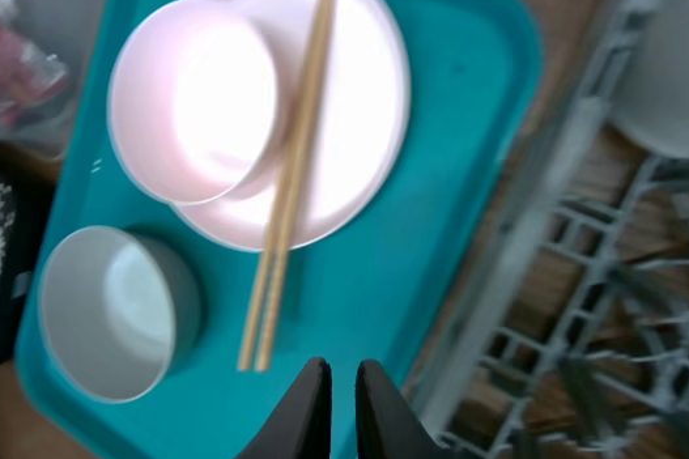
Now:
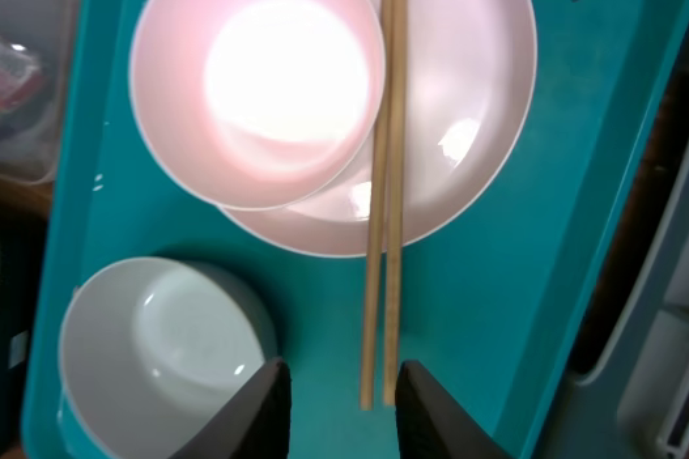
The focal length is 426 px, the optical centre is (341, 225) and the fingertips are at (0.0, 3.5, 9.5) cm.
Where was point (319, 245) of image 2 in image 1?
[237, 239]
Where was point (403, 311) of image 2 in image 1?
[286, 300]
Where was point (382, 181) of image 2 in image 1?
[281, 196]
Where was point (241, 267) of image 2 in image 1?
[183, 248]
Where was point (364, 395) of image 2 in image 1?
[243, 359]
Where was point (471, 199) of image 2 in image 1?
[345, 219]
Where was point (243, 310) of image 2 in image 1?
[167, 279]
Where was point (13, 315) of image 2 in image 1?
[21, 257]
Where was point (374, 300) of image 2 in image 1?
[261, 287]
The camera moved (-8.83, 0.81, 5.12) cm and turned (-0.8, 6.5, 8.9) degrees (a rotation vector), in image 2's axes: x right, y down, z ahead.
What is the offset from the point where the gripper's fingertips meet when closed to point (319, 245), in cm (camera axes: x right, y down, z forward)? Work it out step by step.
Match in image 1: (237, 239)
Lens distortion: small
With the camera's turn undone = (237, 239) rotated by (0.8, -6.5, -8.9) degrees = (188, 254)
Shift in x = 188 - 319 = -131 px
Pixels from centre = 188 - 341 = -153 px
Depth = (focal length · move right - pixels from centre · move ahead) / shift = (426 · (-8.83) - (-153) · 5.12) / (-131) = (-3761.58 - (-783.36)) / (-131) = -2978.22 / (-131) = 22.7 cm
Right of the camera = (x - centre x) · depth / focal length = (319 - 341) · 22.7 / 426 = -1.2 cm
Down from the camera = (y - centre y) · depth / focal length = (245 - 225) · 22.7 / 426 = 1.1 cm
From the fingertips = (right, down, depth) - fingertips = (-1.2, 1.1, 22.7) - (0.0, 3.5, 9.5) = (-1.2, -2.4, 13.2) cm
Between the fingers? no
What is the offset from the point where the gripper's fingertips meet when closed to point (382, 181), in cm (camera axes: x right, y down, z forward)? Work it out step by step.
Match in image 1: (281, 196)
Lens distortion: small
With the camera's turn undone = (281, 196) rotated by (0.8, -6.5, -8.9) degrees = (226, 203)
Shift in x = 226 - 382 = -156 px
Pixels from centre = 226 - 341 = -115 px
Depth = (focal length · move right - pixels from centre · move ahead) / shift = (426 · (-8.83) - (-115) · 5.12) / (-156) = (-3761.58 - (-588.8)) / (-156) = -3172.78 / (-156) = 20.3 cm
Right of the camera = (x - centre x) · depth / focal length = (382 - 341) · 20.3 / 426 = 2.0 cm
Down from the camera = (y - centre y) · depth / focal length = (181 - 225) · 20.3 / 426 = -2.1 cm
From the fingertips = (right, down, depth) - fingertips = (2.0, -2.1, 20.3) - (0.0, 3.5, 9.5) = (2.0, -5.6, 10.8) cm
Between the fingers? no
